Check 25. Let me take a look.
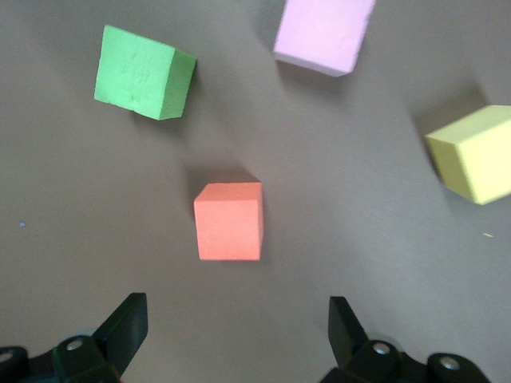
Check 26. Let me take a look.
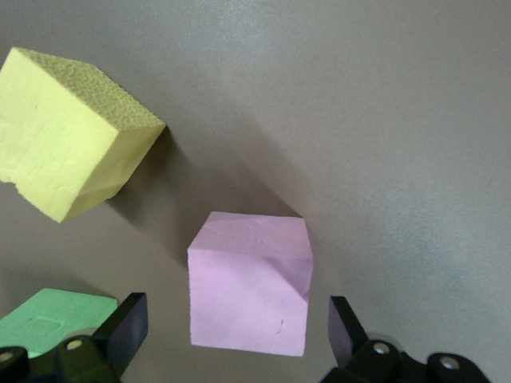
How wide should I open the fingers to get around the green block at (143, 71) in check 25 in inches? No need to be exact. 3 inches
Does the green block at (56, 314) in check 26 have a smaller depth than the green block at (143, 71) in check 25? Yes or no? yes
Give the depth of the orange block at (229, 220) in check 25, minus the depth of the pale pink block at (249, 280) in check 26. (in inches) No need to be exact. 5 inches
